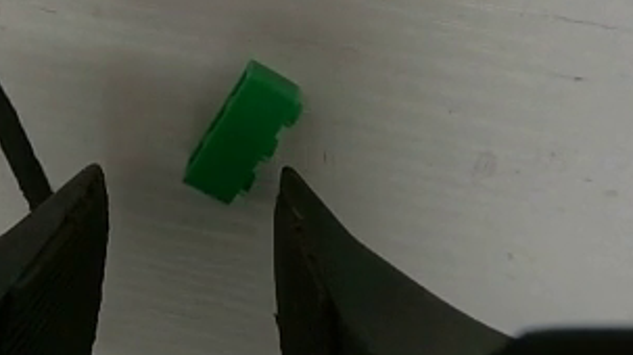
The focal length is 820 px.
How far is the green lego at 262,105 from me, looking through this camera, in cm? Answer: About 13.9 centimeters.
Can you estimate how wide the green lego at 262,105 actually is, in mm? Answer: 12 millimeters
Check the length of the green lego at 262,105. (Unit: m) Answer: It's 0.025 meters long.
